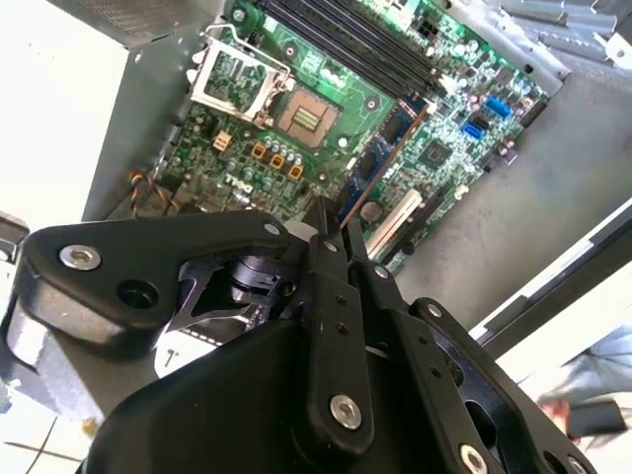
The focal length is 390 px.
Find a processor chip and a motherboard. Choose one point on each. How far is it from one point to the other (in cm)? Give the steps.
Processor chip: at (308, 118), depth ≈ 32.2 cm
Motherboard: at (373, 106), depth ≈ 31.6 cm
Offset in the image plane ≈ 5.3 cm
Depth offset = 32.2 − 31.6 = 0.6 cm
Straight-line distance = √(offset in the image plane² + depth offset²) = √(5.3² + 0.6²) = 5.3 cm
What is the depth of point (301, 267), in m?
0.115
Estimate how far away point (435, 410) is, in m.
0.069
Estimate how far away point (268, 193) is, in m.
0.362
